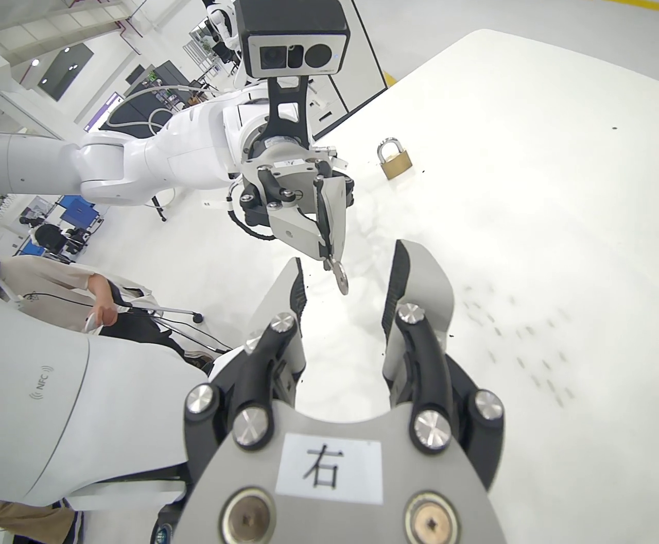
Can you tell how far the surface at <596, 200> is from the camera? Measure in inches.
~8.9 in
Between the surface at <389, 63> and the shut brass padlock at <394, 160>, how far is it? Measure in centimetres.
~264.7 cm
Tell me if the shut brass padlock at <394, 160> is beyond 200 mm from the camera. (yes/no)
yes
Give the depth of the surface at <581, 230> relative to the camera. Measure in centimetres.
~22.2 cm
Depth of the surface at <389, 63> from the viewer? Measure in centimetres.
~234.8 cm
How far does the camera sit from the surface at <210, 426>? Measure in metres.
~0.061 m
